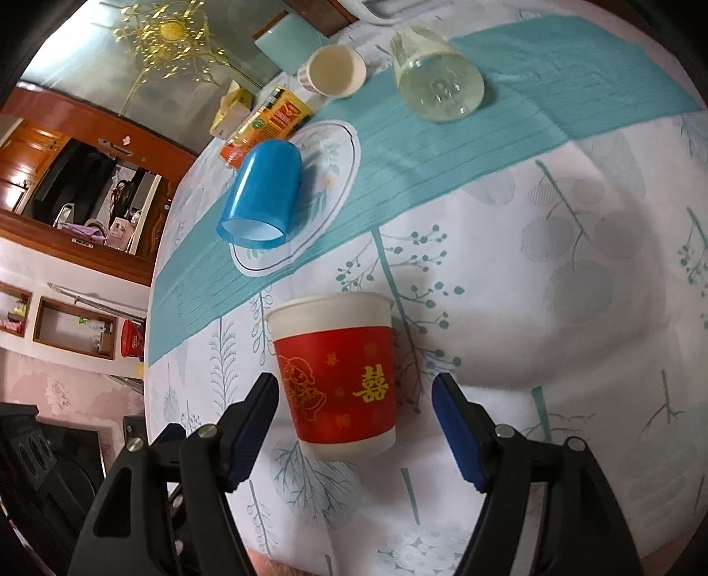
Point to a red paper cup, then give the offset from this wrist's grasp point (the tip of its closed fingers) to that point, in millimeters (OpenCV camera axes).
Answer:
(341, 377), offset (-7, -5, -14)

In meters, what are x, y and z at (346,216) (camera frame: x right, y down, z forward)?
(-0.007, -0.071, 0.208)

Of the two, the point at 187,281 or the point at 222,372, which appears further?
the point at 187,281

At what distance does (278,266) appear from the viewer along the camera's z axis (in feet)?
0.795

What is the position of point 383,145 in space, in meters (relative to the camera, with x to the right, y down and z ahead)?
(0.025, -0.139, 0.205)

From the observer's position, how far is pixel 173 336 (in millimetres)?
379

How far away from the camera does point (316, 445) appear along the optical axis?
11.5cm

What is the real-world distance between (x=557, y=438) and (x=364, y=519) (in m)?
0.130

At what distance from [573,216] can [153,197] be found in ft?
6.258

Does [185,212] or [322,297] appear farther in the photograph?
[185,212]

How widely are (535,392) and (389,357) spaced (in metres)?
0.079

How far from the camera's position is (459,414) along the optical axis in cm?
8.5

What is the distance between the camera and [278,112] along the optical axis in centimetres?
25.9

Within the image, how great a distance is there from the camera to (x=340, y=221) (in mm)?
211

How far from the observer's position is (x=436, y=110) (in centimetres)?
16.3

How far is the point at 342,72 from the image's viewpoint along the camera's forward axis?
0.239 metres

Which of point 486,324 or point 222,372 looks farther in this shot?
point 222,372

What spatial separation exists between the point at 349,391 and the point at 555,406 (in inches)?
4.10
